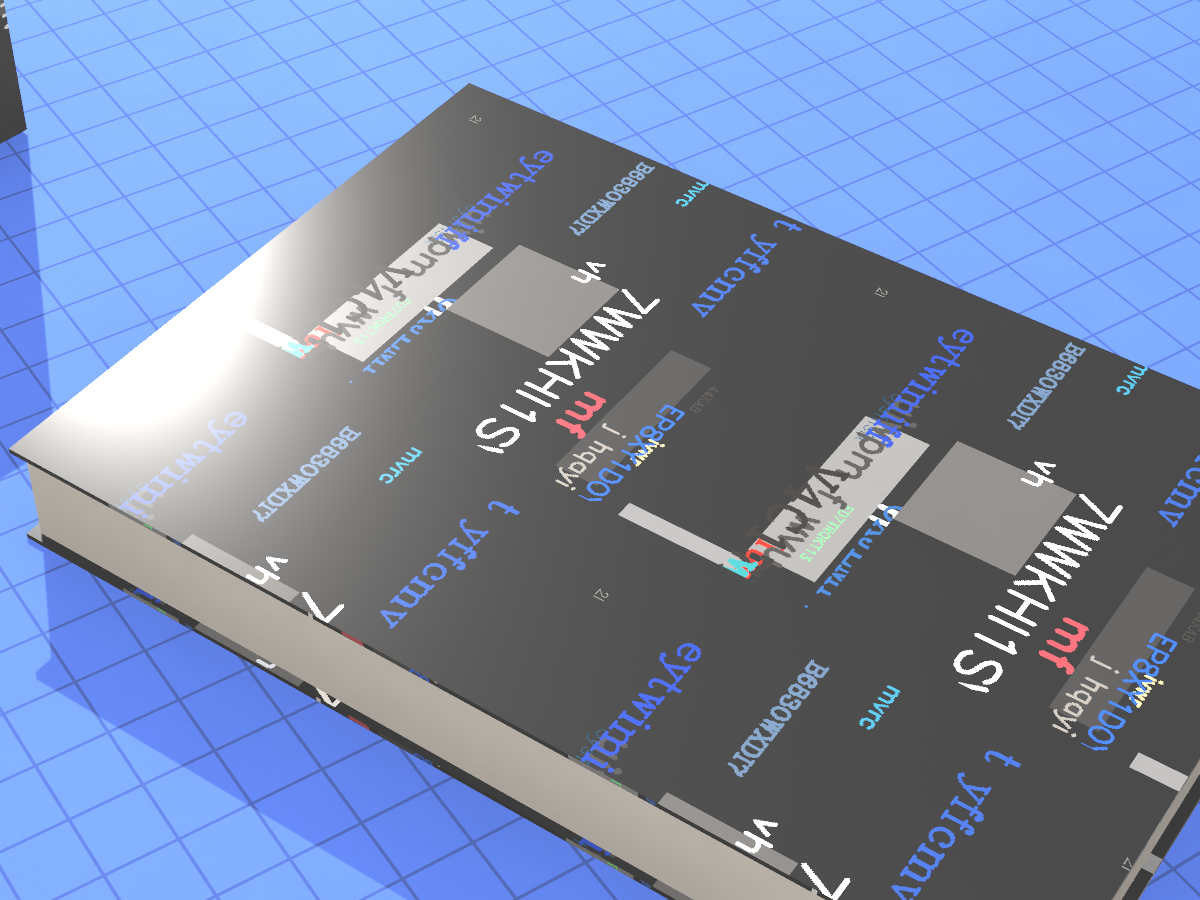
Camera distance of the point at column 703, row 283, in millimeters? roughly 425 millimeters
Can you tell how far the point at column 536, row 319 is from the camera, in millimeters? roughly 417 millimeters
Work out how far the point at column 735, row 760 is from the point at column 704, row 779. Give it in millimeters. roughly 6 millimeters
